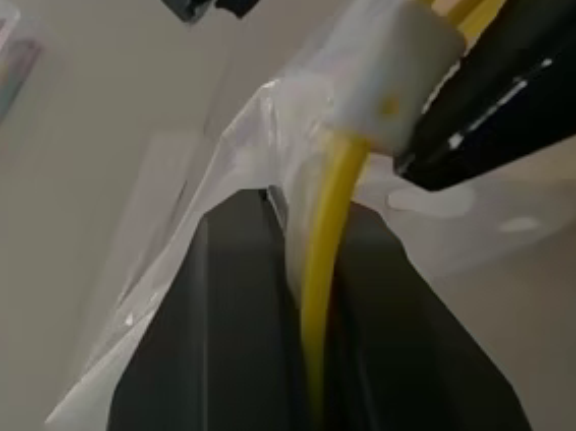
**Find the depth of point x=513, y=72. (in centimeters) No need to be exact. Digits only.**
7

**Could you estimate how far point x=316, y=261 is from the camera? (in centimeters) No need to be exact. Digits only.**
7

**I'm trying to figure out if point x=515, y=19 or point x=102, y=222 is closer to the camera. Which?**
point x=515, y=19

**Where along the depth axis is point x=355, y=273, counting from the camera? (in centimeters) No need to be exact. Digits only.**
8

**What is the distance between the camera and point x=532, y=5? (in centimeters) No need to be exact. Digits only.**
7

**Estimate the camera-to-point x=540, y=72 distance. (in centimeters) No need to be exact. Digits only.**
7

